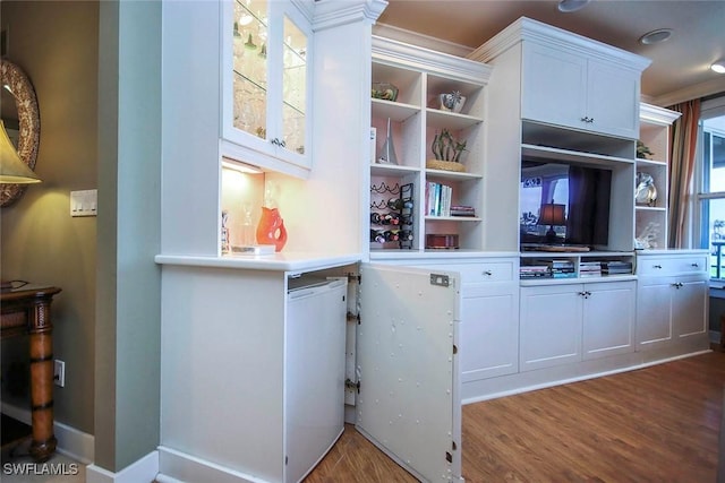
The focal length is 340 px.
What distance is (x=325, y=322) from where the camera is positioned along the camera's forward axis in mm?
1550

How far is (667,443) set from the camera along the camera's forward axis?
1.70m

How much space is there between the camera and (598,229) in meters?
2.81

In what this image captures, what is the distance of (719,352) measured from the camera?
313cm

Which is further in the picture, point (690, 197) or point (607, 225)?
point (690, 197)

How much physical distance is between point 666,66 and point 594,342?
2.63 metres

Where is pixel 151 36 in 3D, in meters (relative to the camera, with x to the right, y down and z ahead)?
(-0.88, -0.86, 1.40)

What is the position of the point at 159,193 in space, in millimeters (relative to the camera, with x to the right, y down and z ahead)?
(-869, -203, 1437)

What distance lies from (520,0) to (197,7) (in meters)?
2.04

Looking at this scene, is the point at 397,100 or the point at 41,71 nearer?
the point at 41,71

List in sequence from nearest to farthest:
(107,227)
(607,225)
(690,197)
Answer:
1. (107,227)
2. (607,225)
3. (690,197)

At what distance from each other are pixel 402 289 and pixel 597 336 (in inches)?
75.7

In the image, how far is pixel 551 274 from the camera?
2.42 metres

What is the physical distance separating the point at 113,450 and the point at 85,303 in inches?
25.4

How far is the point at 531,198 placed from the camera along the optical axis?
253 cm

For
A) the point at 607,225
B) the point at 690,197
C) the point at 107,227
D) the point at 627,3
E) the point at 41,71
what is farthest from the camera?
the point at 690,197

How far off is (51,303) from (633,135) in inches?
155

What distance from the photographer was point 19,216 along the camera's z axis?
1.72m

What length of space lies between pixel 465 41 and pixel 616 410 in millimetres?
2818

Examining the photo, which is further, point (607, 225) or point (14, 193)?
point (607, 225)

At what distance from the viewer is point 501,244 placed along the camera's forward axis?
239cm

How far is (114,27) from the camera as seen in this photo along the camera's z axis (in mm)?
1299

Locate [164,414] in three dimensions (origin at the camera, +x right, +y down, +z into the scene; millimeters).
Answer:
(-859, 754, 1462)
